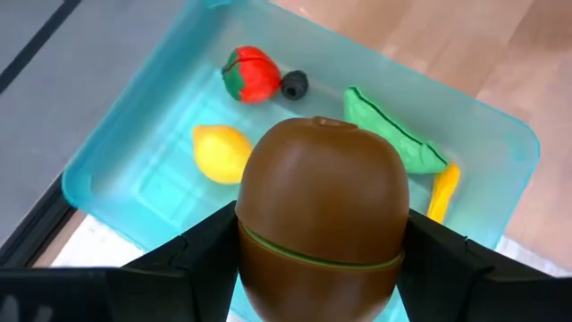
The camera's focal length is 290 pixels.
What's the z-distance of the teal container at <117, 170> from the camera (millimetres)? Approximately 231 mm.
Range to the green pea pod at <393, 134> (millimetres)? 218 mm.
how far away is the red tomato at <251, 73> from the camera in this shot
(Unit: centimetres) About 22.2 cm from the camera.
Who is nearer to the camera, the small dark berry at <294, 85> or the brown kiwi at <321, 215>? The brown kiwi, it seems.
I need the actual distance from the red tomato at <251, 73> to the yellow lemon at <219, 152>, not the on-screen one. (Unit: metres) 0.066 m or so.
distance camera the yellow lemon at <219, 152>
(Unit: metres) Roughly 0.209 m.
